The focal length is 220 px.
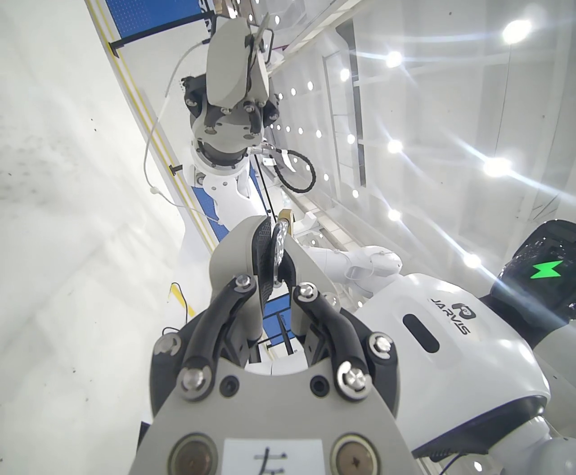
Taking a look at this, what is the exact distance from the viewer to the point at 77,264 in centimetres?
22.5

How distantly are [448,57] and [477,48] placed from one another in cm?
69.9

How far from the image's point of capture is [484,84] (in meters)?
5.054

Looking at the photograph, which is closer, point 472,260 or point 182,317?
point 182,317

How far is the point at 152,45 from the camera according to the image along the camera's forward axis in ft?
7.014

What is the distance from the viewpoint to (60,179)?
0.230 m

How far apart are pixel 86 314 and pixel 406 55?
349.12 inches

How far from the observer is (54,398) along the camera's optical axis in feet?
0.507

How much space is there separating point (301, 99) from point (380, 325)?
9985 mm

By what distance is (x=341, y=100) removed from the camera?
25.150 ft

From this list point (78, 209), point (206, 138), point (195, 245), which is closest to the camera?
point (206, 138)

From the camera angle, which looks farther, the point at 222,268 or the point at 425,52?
the point at 425,52

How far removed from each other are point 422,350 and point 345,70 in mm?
9252

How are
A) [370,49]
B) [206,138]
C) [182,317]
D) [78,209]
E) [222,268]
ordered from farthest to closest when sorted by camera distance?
[370,49] > [182,317] > [78,209] > [206,138] > [222,268]

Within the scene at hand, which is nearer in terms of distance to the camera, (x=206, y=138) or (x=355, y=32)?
(x=206, y=138)

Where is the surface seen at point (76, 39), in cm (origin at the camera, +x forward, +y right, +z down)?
(32.6, -35.5, -34.7)

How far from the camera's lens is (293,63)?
316.79 inches

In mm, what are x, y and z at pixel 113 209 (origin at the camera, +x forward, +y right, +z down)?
(320, -254, -44)

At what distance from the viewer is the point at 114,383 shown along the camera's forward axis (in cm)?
22.3

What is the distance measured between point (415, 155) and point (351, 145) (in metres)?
2.285

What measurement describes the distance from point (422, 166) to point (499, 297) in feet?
26.650

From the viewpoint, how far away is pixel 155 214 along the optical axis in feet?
1.551

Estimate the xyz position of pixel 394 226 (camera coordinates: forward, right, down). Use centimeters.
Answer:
(829.7, 447.5, -42.8)
